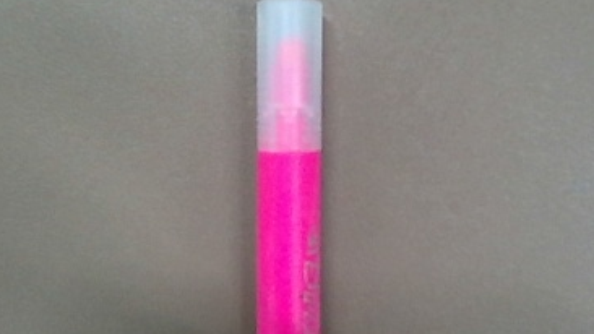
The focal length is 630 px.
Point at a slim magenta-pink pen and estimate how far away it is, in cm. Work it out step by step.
Location: (291, 268)
Edge pixels: (256, 268), (320, 269)
Apparent size = sqrt((320 - 256)^2 + (269 - 268)^2) = 64 px
Physical size ≈ 1.5 cm
Depth = focal length * physical size / apparent size = 630 * 1.5 / 64 = 14.8 cm
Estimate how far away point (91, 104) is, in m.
0.157
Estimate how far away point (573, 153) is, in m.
0.160
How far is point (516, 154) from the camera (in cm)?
16.0
